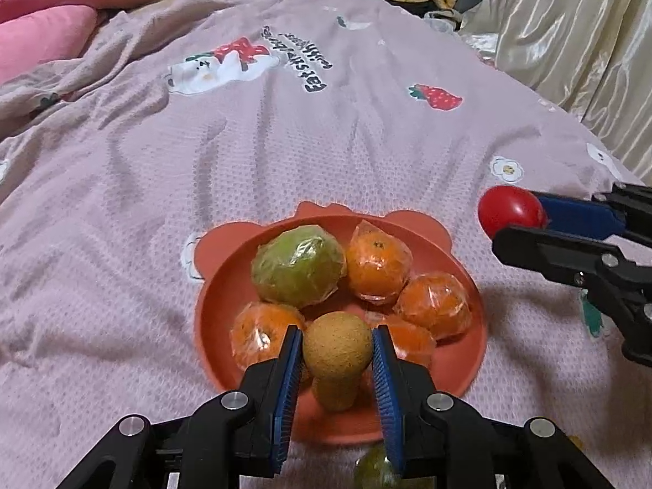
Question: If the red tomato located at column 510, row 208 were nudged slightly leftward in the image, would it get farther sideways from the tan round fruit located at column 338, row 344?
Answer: no

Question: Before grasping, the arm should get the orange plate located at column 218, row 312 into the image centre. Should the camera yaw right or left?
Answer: left

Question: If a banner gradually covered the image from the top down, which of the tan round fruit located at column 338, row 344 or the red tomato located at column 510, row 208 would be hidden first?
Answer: the red tomato

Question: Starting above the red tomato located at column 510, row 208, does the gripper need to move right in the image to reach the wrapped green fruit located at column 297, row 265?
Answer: no

